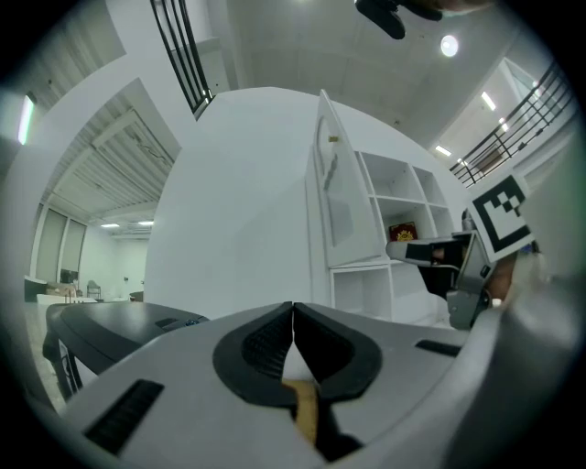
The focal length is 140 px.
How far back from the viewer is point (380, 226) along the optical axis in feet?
1.900

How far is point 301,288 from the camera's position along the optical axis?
72.9 centimetres

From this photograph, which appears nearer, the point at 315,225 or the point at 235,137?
the point at 315,225

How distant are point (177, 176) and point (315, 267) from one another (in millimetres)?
1288

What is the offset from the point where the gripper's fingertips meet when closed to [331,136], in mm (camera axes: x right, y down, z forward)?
(103, -325, 225)

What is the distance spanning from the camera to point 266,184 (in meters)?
0.914

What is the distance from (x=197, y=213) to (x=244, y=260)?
475 millimetres

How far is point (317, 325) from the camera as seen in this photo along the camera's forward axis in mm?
77

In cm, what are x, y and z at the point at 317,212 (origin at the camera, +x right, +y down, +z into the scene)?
(11.8, -10.3, 64.5)

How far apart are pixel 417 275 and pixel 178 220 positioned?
68.49 inches

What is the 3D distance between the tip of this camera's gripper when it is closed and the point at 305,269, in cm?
67.0

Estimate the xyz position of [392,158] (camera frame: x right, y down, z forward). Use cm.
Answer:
(66.0, -49.5, 73.3)

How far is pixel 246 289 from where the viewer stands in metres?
0.707

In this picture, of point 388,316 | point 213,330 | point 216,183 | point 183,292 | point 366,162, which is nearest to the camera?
point 213,330

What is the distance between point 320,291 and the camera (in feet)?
1.847

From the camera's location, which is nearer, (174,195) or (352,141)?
(174,195)

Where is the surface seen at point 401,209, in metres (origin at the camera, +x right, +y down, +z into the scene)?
(0.684, -0.154, 0.731)

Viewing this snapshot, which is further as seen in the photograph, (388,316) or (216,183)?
(216,183)

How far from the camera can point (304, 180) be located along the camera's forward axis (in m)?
0.940

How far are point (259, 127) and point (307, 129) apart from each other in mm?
456

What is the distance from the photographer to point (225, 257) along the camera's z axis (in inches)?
29.61

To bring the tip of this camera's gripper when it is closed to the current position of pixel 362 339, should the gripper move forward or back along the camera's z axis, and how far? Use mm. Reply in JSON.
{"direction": "back", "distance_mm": 56}

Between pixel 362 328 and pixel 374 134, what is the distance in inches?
74.04

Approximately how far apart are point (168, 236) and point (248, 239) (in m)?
0.589

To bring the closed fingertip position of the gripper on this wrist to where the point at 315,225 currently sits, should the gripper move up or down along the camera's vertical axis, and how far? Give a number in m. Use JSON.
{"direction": "up", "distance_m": 0.093}

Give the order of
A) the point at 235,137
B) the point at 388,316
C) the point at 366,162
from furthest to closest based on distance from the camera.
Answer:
the point at 235,137, the point at 366,162, the point at 388,316

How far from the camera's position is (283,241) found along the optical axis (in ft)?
2.631
